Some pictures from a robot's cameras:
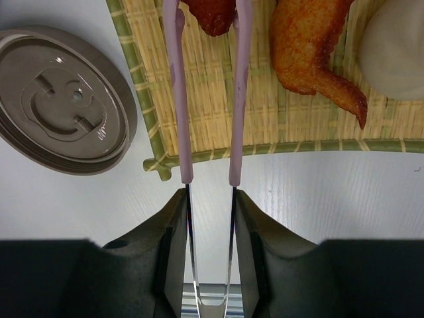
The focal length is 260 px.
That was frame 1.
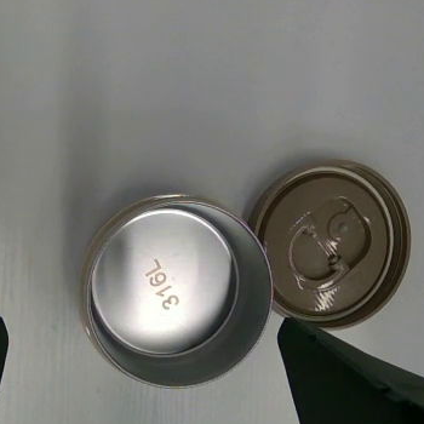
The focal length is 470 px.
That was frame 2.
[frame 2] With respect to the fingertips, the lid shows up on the right side of the frame.
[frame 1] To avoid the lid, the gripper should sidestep right.
